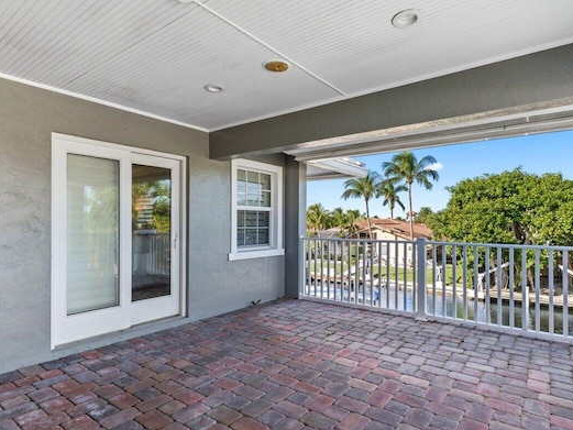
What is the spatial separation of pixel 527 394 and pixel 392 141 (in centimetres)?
316

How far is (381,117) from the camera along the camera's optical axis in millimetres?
3249

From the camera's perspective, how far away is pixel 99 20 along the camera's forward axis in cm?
220

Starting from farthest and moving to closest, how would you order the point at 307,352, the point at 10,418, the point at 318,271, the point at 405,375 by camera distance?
the point at 318,271, the point at 307,352, the point at 405,375, the point at 10,418

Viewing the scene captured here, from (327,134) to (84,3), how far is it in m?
2.28

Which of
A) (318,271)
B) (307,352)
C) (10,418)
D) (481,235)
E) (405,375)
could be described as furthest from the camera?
(481,235)

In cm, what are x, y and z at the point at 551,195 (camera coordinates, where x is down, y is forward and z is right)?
(-96, 1636, 1290)

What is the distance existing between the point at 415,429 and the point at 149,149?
3837 millimetres

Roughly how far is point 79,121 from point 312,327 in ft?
11.4

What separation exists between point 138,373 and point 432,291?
3.71 meters

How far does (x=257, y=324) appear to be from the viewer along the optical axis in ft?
14.5

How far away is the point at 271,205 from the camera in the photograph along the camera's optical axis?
6063 mm

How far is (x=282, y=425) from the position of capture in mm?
2247

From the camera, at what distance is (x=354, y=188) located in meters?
28.6

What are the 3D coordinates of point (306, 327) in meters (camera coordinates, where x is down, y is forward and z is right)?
(1.41, 4.32, 0.25)

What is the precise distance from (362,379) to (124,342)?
2609mm

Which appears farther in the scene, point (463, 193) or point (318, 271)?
point (463, 193)

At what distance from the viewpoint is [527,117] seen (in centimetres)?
355

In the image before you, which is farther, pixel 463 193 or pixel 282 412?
pixel 463 193

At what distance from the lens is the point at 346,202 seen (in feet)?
100

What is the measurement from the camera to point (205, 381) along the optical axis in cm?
289

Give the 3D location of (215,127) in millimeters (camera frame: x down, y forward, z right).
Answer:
(-1176, 4650, -950)
